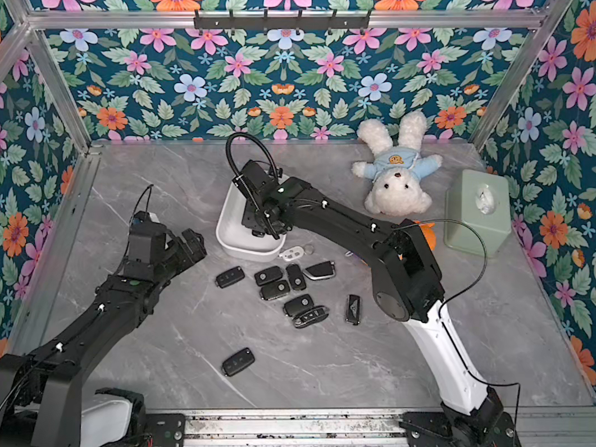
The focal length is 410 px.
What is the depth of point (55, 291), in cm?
94.9
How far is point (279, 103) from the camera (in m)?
1.162
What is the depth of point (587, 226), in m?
0.866
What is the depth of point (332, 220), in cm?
66.6
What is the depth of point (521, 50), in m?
1.016
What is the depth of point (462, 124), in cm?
122.7
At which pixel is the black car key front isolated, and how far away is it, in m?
(241, 360), 0.827 m
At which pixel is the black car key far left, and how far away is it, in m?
(224, 279), 0.941 m
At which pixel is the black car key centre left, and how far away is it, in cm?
(273, 273), 95.1 cm
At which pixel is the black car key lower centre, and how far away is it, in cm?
(295, 306), 90.3 cm
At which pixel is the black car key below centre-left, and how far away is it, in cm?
(277, 288), 92.0 cm
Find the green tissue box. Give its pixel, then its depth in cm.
(478, 213), 96.1 cm
